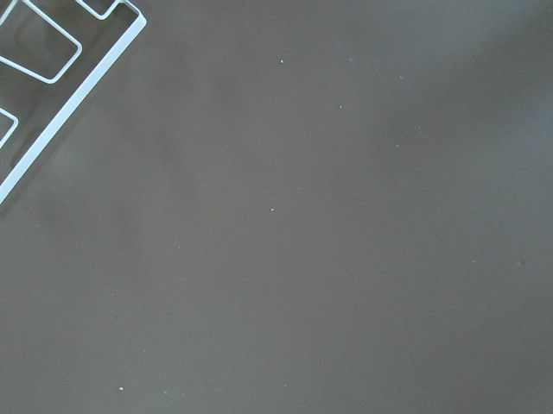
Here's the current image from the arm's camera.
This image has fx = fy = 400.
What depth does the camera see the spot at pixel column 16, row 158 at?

365 millimeters

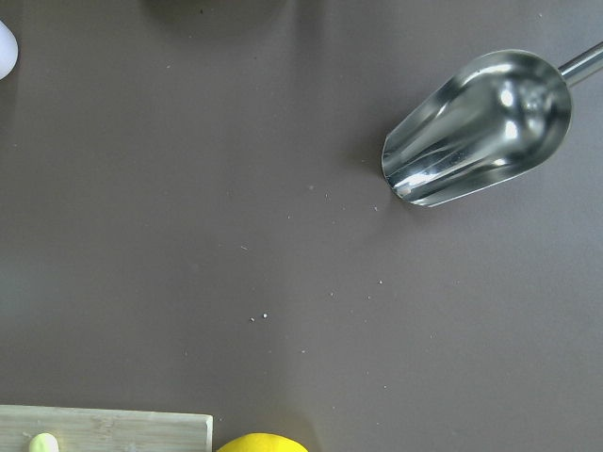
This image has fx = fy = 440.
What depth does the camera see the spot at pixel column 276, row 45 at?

387 millimeters

